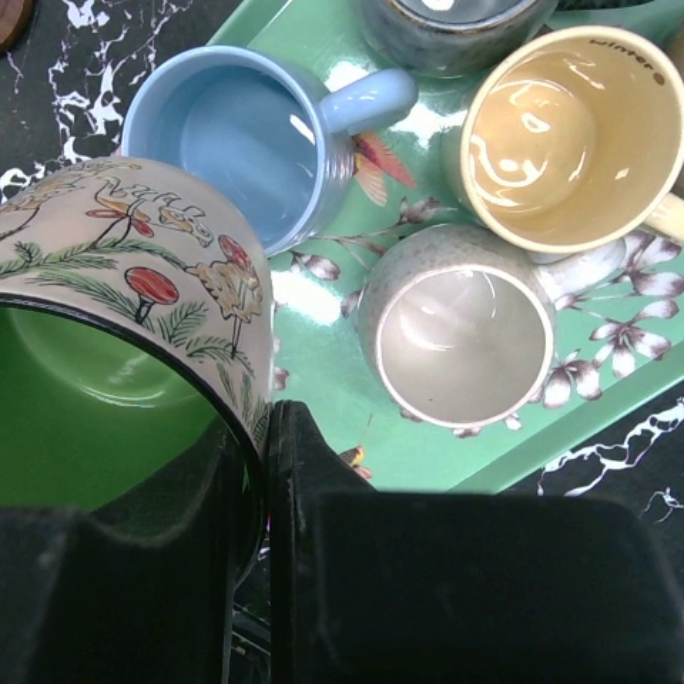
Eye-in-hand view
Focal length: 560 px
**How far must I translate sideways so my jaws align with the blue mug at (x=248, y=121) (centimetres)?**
1.2 to the left

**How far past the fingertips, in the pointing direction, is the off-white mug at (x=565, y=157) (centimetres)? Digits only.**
17.1

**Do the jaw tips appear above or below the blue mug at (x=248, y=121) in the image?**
below

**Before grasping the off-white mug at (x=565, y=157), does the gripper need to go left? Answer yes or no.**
no

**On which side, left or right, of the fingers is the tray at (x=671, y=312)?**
right

